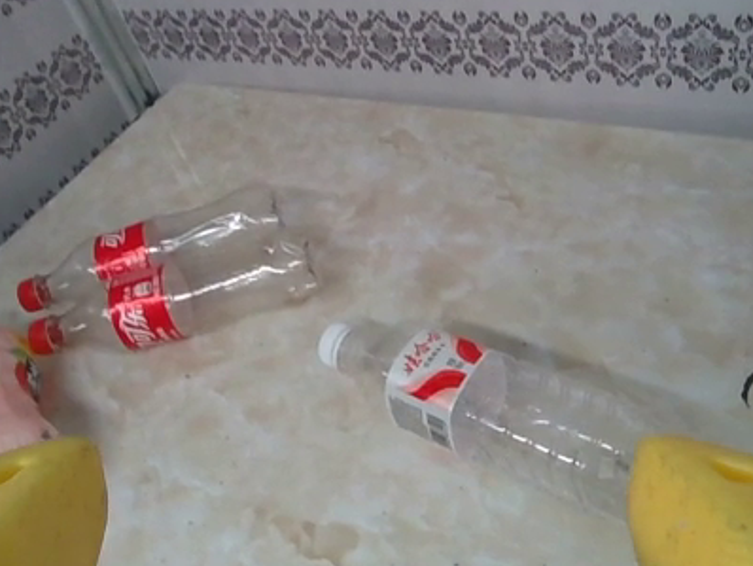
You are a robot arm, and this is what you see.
1. Would panning the wrist camera slightly right bring the white-capped bottle seen at x=513, y=402 nearer the image centre?
yes
2. From the camera's view, is it false that the white-capped bottle seen at x=513, y=402 is to the right of the gripper?
no
